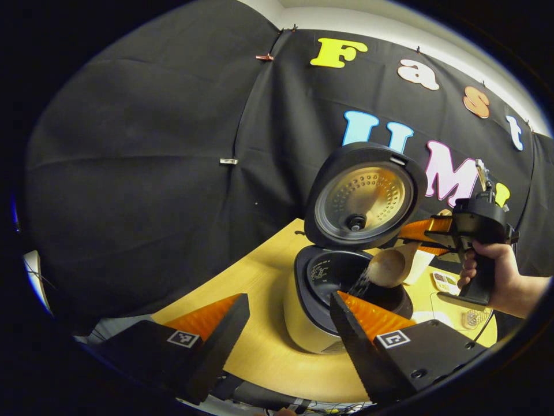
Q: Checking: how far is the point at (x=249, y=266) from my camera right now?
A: It's about 50.2 centimeters away.
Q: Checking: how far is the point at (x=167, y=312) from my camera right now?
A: It's about 27.4 centimeters away.
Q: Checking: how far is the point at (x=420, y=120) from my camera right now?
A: It's about 57.6 centimeters away.
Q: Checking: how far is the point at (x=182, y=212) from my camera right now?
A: It's about 74.2 centimeters away.
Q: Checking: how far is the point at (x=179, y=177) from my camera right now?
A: It's about 67.3 centimeters away.
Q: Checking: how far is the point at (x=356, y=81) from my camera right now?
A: It's about 65.1 centimeters away.
